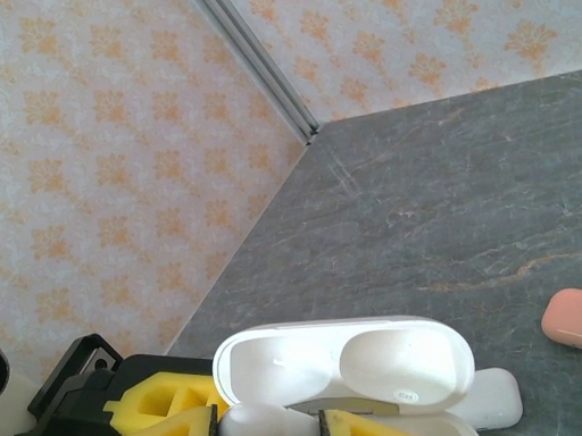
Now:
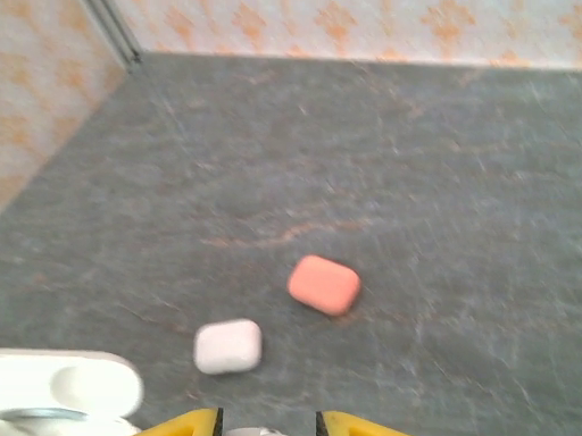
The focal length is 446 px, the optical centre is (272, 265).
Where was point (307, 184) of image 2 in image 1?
[534, 212]
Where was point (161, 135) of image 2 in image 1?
[353, 193]
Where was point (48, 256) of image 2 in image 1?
[261, 319]
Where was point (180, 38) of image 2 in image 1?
[355, 103]
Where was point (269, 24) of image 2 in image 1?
[450, 65]
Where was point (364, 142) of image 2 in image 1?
out of view
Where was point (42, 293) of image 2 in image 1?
hidden
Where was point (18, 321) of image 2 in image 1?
hidden
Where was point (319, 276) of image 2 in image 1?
out of view
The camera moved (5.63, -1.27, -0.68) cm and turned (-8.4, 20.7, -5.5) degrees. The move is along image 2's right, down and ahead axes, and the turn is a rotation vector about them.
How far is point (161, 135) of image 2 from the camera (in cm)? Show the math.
Match in image 1: (353, 193)
Lens distortion: small
Without the rotation = (353, 193) rotated by (8.4, -20.7, 5.5) degrees = (200, 124)
Disparity in x = 200 − 161 = 39 px
Pixels from centre = 200 − 272 = -72 px
Depth = (focal length × move right − pixels from centre × move ahead) / disparity = (446 × 5.63 − (-72) × (-0.68)) / 39 = (2510.98 − 48.96) / 39 = 2462.02 / 39 = 63.1 cm
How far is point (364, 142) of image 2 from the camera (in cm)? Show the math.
Match in image 1: out of view, so can't triangulate
Estimated depth ≈ 48.8 cm
